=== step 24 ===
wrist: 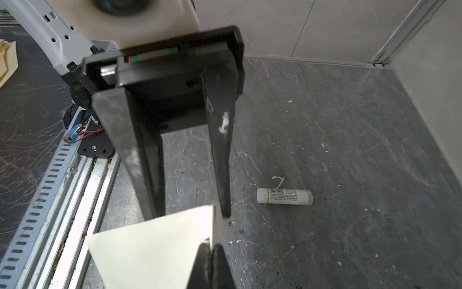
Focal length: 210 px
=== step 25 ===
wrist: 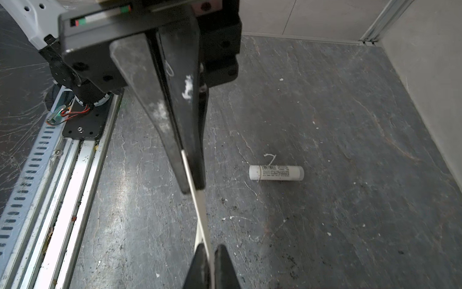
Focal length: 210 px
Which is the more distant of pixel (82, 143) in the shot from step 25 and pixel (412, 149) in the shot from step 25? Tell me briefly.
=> My answer is pixel (412, 149) in the shot from step 25.
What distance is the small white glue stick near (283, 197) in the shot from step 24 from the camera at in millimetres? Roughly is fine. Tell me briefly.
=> It's roughly 386 mm from the lens.
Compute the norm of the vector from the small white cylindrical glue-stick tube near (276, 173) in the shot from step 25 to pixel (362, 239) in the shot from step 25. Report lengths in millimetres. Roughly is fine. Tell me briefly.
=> About 177 mm.
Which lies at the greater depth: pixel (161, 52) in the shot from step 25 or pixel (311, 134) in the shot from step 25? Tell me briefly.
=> My answer is pixel (311, 134) in the shot from step 25.
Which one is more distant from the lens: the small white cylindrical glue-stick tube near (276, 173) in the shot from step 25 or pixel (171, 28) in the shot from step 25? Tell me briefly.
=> Farther: the small white cylindrical glue-stick tube near (276, 173) in the shot from step 25
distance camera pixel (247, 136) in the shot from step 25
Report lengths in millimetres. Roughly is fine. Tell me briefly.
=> It's roughly 439 mm from the lens.
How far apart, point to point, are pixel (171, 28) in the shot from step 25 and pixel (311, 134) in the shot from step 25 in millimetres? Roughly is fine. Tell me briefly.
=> Looks like 417 mm.
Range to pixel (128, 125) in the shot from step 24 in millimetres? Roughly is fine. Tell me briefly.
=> The depth is 112 mm.
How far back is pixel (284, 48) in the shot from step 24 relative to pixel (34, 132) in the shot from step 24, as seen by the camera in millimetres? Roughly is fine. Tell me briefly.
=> About 275 mm further away.
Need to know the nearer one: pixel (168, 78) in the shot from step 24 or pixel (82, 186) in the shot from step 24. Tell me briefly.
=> Pixel (168, 78) in the shot from step 24 is in front.
